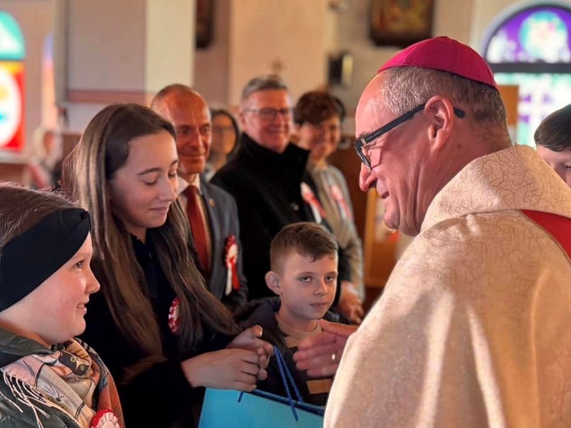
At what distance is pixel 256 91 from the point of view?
156 inches

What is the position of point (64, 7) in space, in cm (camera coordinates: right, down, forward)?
(-161, -150, 641)

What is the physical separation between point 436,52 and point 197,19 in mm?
8167

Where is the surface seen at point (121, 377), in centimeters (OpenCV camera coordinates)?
(-39, 39, 208)

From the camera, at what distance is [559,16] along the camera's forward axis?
403 inches

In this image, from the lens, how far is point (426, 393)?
137 cm

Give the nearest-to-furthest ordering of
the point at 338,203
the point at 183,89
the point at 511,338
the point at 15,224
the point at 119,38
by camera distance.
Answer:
the point at 511,338
the point at 15,224
the point at 183,89
the point at 338,203
the point at 119,38

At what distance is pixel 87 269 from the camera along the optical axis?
1804mm

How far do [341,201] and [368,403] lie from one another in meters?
3.36

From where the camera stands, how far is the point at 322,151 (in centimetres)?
479

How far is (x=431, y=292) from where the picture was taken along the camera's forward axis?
1389 millimetres

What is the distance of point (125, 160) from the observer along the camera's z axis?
2160mm

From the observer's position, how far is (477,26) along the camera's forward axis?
1028 cm

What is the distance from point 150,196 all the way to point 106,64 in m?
4.39

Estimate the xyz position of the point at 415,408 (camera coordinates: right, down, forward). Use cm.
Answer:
(20, 30, 138)

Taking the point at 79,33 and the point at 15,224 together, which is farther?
the point at 79,33

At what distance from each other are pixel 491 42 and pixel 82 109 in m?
5.69

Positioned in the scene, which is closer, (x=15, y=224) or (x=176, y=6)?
(x=15, y=224)

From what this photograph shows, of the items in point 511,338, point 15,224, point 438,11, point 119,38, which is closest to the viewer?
point 511,338

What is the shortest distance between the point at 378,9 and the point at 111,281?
865cm

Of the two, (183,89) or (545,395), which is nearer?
(545,395)

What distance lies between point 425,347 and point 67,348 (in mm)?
800

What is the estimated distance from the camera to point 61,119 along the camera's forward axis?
653 cm
